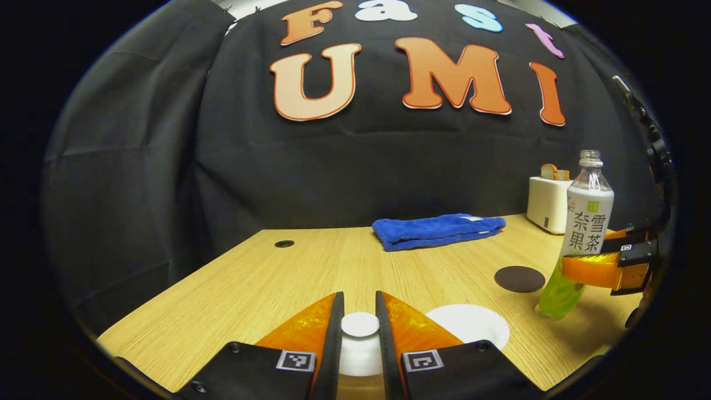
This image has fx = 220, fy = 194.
Operator: In this picture, how far from the camera is the point at (226,72) in cm? Format: JSON
Robot: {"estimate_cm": 58.5}
Operator: So how far away from us is the point at (319,133) in this picture in cm? Format: JSON
Robot: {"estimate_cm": 64.8}
Operator: Along the viewing direction, how far away is the point at (285,135) in cm? Format: JSON
Robot: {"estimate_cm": 65.9}
